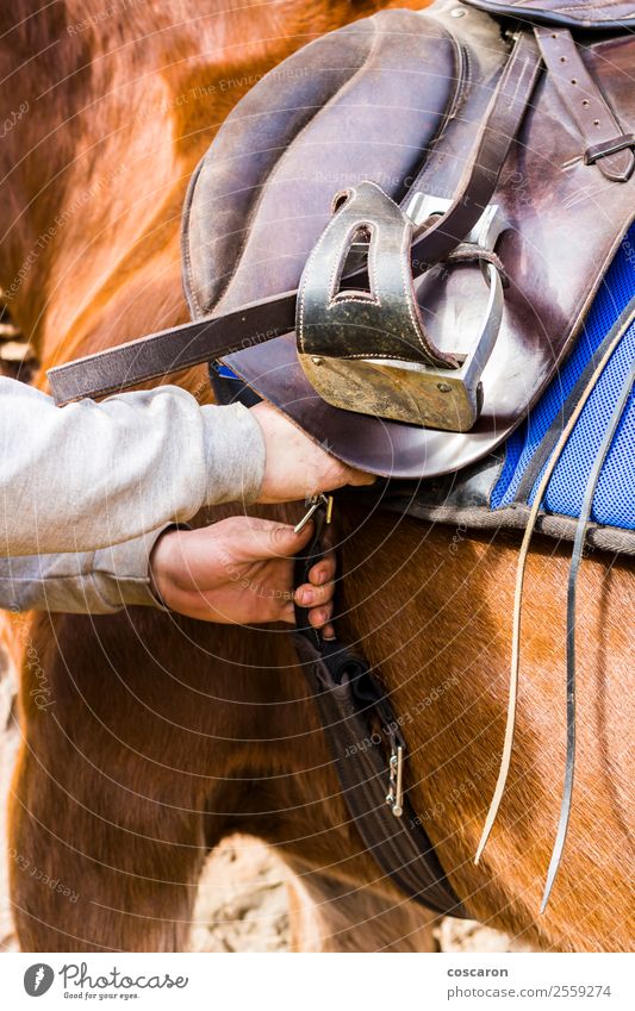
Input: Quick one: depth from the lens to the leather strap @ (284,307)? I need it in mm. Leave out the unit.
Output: 995
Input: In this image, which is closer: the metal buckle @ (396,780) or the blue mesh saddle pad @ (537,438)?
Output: blue mesh saddle pad
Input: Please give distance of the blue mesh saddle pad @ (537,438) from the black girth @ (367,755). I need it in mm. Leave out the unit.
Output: 310
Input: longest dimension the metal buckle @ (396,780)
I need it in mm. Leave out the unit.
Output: 57
